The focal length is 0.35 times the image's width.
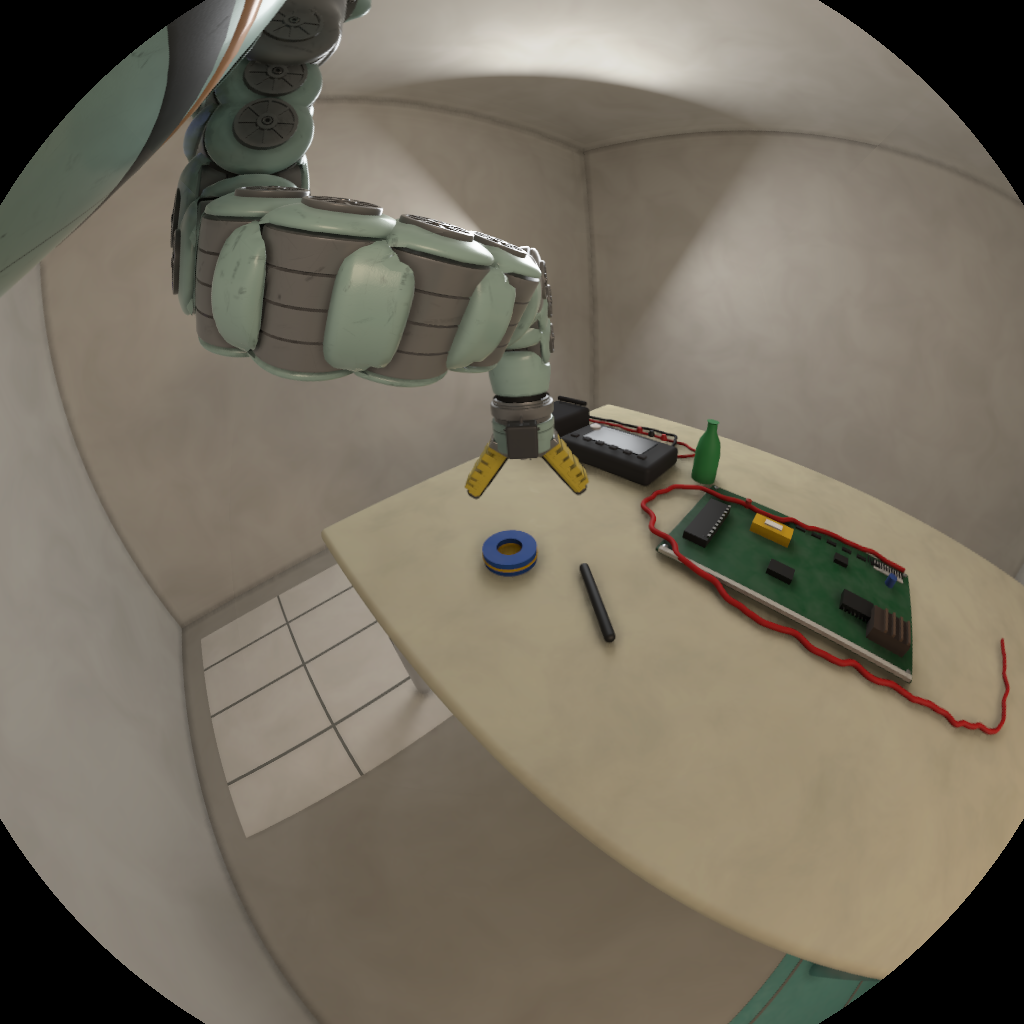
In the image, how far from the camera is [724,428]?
7.721 ft

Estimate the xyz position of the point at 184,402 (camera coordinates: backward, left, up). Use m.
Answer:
(-1.111, 1.505, 0.503)

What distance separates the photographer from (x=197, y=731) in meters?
0.903

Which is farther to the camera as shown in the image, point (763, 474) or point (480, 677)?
point (763, 474)

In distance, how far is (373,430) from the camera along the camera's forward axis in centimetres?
189.9

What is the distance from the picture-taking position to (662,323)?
233.9cm

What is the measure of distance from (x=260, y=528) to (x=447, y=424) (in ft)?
4.276

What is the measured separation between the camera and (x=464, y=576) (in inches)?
25.01

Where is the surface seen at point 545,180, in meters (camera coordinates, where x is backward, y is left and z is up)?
(-1.845, -0.247, 2.442)

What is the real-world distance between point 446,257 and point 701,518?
2.311 feet

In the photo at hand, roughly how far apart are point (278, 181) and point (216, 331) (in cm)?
10.6

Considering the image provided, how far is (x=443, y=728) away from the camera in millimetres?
1059

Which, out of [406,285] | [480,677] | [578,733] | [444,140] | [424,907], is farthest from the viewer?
[444,140]

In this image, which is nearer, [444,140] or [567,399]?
[567,399]

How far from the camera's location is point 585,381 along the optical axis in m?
3.017

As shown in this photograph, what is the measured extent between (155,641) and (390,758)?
128.9 centimetres

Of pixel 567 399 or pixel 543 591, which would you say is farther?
pixel 567 399

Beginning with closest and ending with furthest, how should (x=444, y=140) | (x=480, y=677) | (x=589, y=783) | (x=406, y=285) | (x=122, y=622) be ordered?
(x=406, y=285) → (x=589, y=783) → (x=480, y=677) → (x=122, y=622) → (x=444, y=140)

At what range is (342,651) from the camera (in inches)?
52.47

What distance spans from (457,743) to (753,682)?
3.166ft

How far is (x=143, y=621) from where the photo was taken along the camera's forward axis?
3.210 ft

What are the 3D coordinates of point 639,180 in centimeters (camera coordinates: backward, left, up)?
(-177.4, -96.5, 250.8)

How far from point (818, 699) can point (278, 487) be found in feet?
7.045
